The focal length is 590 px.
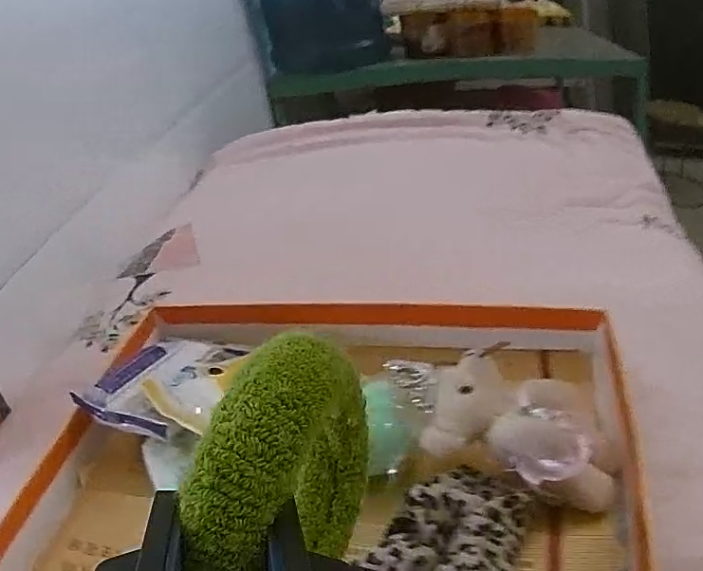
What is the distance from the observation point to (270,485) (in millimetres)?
97

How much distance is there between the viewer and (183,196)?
0.736 meters

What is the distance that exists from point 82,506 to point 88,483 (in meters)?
0.017

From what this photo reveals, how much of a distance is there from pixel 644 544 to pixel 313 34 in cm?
119.5

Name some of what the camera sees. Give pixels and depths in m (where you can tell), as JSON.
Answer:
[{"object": "ring", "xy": [276, 468]}, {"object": "tray", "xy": [622, 468], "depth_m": 0.252}]

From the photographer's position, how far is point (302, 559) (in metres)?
0.086

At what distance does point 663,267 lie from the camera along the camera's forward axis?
42.4cm

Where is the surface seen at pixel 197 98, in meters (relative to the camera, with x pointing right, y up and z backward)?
(-0.215, 0.280, -0.811)

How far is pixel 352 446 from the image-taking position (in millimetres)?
129

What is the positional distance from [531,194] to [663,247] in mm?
142

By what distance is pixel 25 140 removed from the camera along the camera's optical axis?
42.6cm

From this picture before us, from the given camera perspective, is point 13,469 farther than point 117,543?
Yes

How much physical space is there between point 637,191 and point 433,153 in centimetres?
22.8

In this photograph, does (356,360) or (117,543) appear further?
(356,360)

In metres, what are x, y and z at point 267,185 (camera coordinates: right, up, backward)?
(-0.091, 0.112, -0.643)

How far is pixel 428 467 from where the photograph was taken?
0.269 meters

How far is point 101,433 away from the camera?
31.9 cm

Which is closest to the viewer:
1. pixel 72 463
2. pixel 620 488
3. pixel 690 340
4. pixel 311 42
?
pixel 620 488
